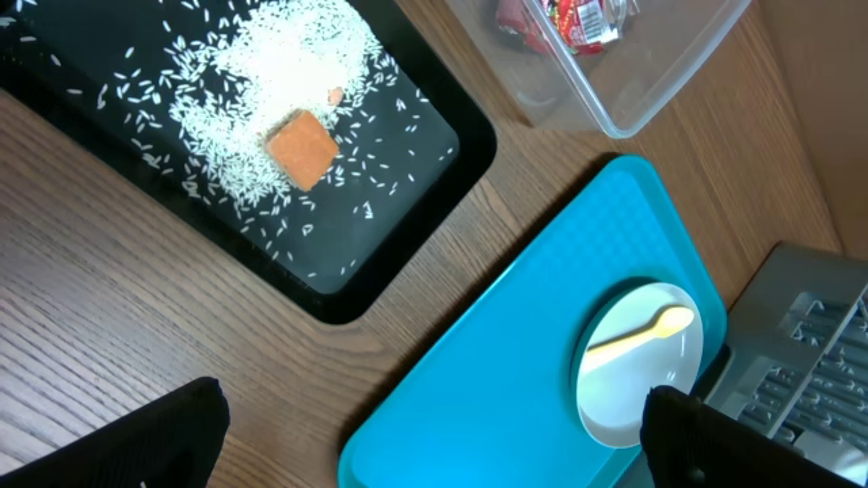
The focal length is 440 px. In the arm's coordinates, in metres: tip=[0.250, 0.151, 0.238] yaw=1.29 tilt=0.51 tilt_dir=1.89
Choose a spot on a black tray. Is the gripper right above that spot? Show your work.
Black tray: at (456, 144)
Where the gripper would land: (290, 235)
Gap right in the picture: about 0.129 m
Gap up in the picture: about 0.068 m
Picture right, in the arm's axes = (cos(yaw), sin(yaw)) = (cos(1.29), sin(1.29)) = (0.277, 0.961)
Picture up, in the arm's axes = (-sin(yaw), cos(yaw)) = (-0.961, 0.277)
Move = gap right * picture right + gap up * picture up = 0.129 * (0.277, 0.961) + 0.068 * (-0.961, 0.277) = (-0.030, 0.143) m
Goal = tip + move = (0.250, 0.151) + (-0.030, 0.143) = (0.220, 0.294) m
Length of the move = sqrt((-0.030)^2 + 0.143^2) = 0.146 m
Lined up (within 0.02 m)? 0.146 >= 0.02, so no
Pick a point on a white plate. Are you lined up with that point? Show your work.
White plate: at (613, 387)
Where the gripper would land: (290, 235)
Gap right in the picture: about 0.327 m
Gap up in the picture: about -0.182 m
Picture right, in the arm's axes = (cos(yaw), sin(yaw)) = (cos(1.29), sin(1.29)) = (0.277, 0.961)
Picture up, in the arm's axes = (-sin(yaw), cos(yaw)) = (-0.961, 0.277)
Move = gap right * picture right + gap up * picture up = 0.327 * (0.277, 0.961) + (-0.182) * (-0.961, 0.277) = (0.265, 0.264) m
Goal = tip + move = (0.250, 0.151) + (0.265, 0.264) = (0.515, 0.415) m
Length of the move = sqrt(0.265^2 + 0.264^2) = 0.374 m
Lined up (within 0.02 m)? 0.374 >= 0.02, so no
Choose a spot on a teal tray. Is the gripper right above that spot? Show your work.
Teal tray: at (475, 426)
Where the gripper would land: (290, 235)
Gap right in the picture: about 0.158 m
Gap up in the picture: about -0.191 m
Picture right, in the arm's axes = (cos(yaw), sin(yaw)) = (cos(1.29), sin(1.29)) = (0.277, 0.961)
Picture up, in the arm's axes = (-sin(yaw), cos(yaw)) = (-0.961, 0.277)
Move = gap right * picture right + gap up * picture up = 0.158 * (0.277, 0.961) + (-0.191) * (-0.961, 0.277) = (0.227, 0.099) m
Goal = tip + move = (0.250, 0.151) + (0.227, 0.099) = (0.477, 0.250) m
Length of the move = sqrt(0.227^2 + 0.099^2) = 0.248 m
Lined up (within 0.02 m)? 0.248 >= 0.02, so no
